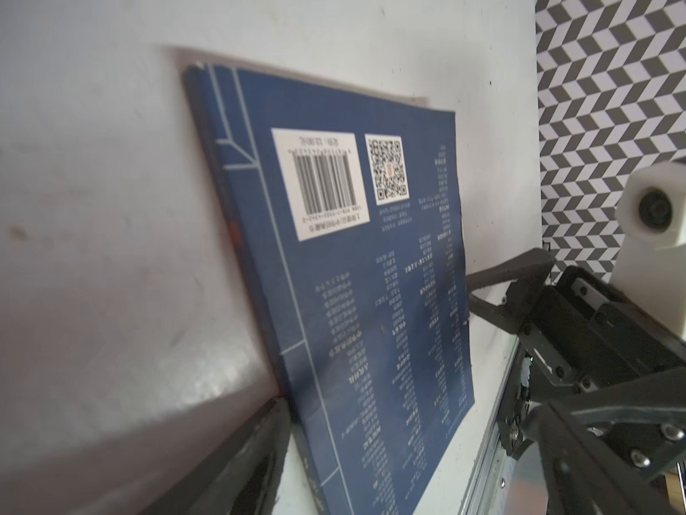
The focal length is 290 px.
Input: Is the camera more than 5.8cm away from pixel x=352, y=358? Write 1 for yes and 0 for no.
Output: 1
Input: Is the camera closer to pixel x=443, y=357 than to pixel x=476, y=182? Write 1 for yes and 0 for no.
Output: 1
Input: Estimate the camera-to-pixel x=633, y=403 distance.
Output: 10.4cm
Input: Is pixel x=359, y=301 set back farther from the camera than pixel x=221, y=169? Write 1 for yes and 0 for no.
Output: 1
